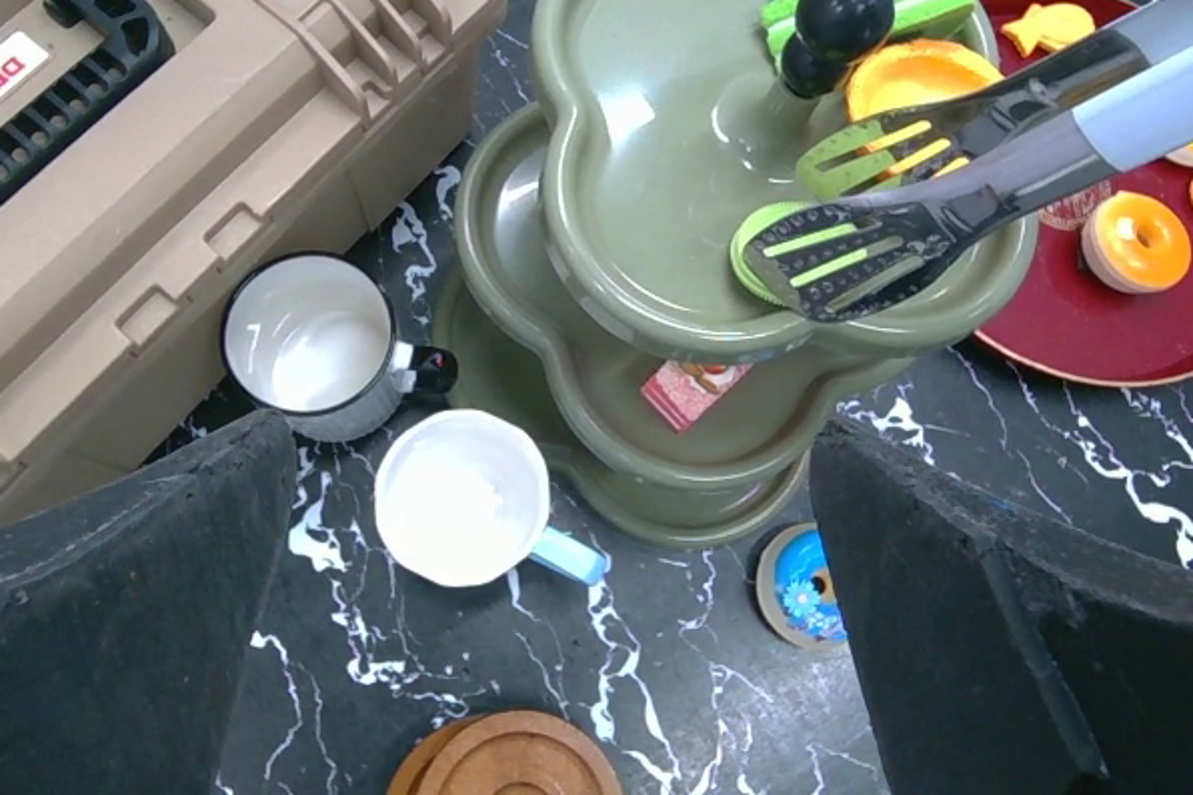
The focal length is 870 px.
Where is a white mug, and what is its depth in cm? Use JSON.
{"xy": [463, 473], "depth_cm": 41.4}
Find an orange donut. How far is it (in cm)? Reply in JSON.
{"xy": [1135, 243], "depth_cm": 56.0}
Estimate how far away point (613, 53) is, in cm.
32.8
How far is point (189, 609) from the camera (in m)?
0.107
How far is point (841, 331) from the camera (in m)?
0.289
